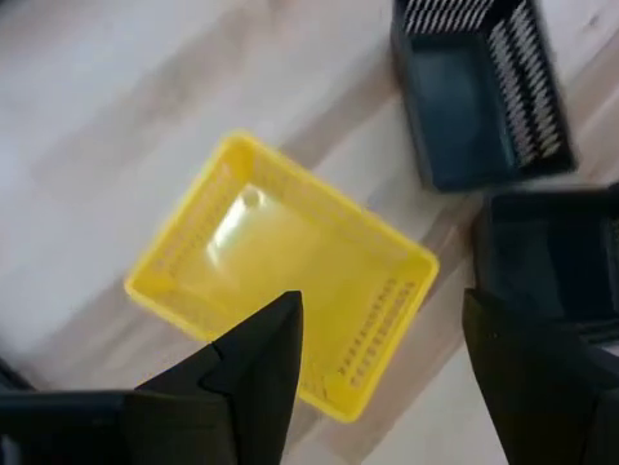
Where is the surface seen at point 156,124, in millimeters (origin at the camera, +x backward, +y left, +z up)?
(-306, 108, 76)

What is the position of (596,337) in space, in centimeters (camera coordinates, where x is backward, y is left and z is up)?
(-28.6, -21.0, -7.7)

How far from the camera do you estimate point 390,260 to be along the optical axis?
290 mm

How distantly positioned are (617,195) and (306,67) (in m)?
0.262

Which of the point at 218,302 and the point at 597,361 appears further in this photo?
the point at 218,302

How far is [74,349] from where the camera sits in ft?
0.930

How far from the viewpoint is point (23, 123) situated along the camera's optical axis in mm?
296

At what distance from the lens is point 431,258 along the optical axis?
0.254m

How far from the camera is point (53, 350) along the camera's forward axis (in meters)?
0.282

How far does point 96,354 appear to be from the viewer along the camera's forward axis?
284 millimetres

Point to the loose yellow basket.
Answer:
(276, 291)

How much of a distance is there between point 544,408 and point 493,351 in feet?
0.062

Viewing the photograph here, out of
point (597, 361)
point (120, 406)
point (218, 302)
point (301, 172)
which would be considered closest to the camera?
point (120, 406)

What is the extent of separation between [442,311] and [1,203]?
12.40 inches

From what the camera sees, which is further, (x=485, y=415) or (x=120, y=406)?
(x=485, y=415)

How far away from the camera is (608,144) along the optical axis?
13.73 inches

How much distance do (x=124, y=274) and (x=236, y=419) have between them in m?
0.257

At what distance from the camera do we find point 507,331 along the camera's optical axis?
78 millimetres
